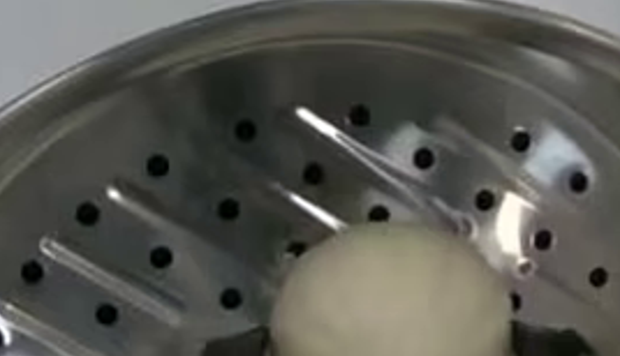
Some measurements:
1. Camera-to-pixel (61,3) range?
36.2 centimetres
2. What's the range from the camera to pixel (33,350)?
23.0 centimetres
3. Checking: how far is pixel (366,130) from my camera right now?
23.5 centimetres
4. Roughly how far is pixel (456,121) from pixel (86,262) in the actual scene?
12.0 centimetres
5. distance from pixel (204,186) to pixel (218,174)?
0.5 centimetres
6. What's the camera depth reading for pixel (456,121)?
23.8 centimetres
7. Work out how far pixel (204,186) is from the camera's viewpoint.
23.2 centimetres
